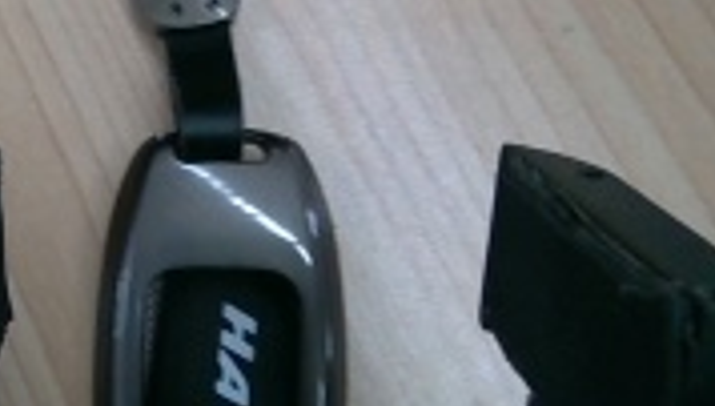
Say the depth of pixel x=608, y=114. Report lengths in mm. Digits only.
176
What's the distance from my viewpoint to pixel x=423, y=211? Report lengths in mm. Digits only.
167
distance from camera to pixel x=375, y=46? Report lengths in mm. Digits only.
169
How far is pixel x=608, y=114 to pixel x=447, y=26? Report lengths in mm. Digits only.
34
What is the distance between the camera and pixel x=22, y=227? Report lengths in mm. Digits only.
152
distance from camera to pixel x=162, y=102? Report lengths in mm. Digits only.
160
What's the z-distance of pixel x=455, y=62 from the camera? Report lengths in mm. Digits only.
172
